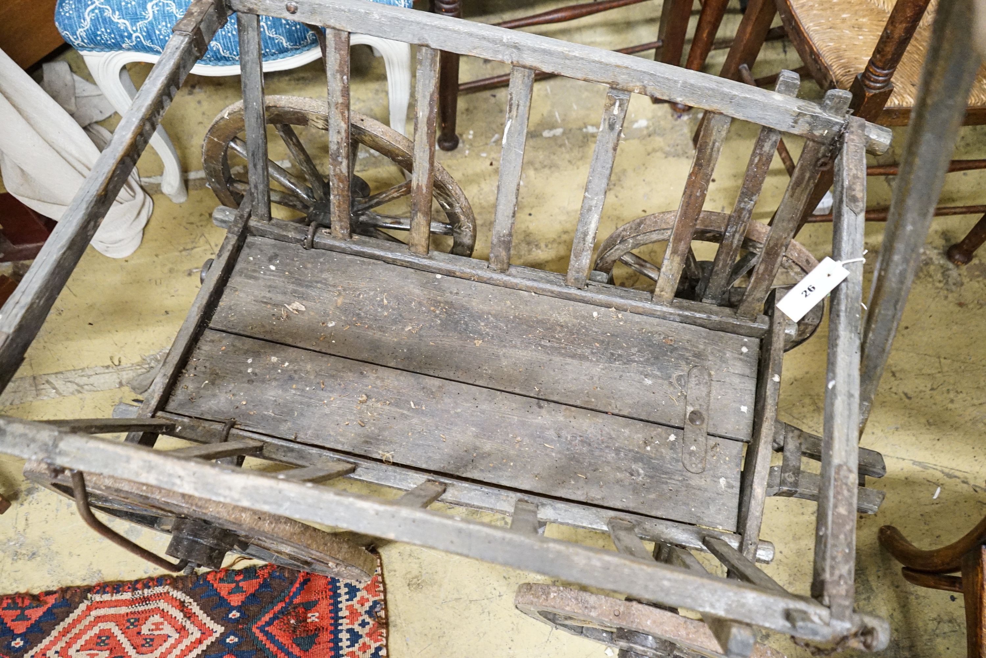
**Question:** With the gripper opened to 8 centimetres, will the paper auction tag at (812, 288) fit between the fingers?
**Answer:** yes

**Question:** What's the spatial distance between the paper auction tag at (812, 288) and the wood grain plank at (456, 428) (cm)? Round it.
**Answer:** Best guess: 55 centimetres.

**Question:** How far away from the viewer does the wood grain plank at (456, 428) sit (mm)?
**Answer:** Its depth is about 1377 millimetres.

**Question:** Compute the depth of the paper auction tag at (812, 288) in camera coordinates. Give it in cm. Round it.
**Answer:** It's roughly 127 centimetres from the lens.

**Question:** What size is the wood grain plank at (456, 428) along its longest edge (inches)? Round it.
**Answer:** 33 inches end to end.

